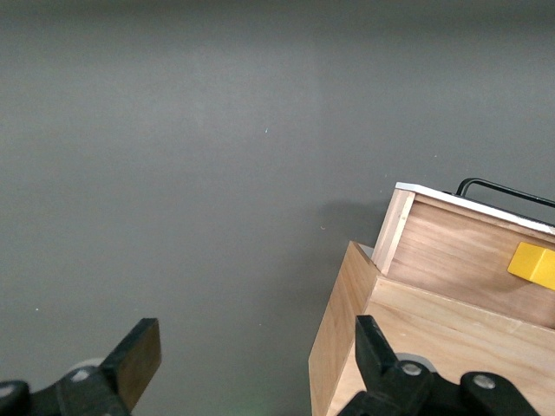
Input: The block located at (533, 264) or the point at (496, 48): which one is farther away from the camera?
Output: The point at (496, 48).
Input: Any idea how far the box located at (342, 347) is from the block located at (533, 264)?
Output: 28.2 centimetres.
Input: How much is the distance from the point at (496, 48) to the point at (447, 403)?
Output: 66.0 centimetres.
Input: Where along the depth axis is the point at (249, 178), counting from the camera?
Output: 61.6 centimetres.
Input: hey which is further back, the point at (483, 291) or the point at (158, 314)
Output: The point at (158, 314).
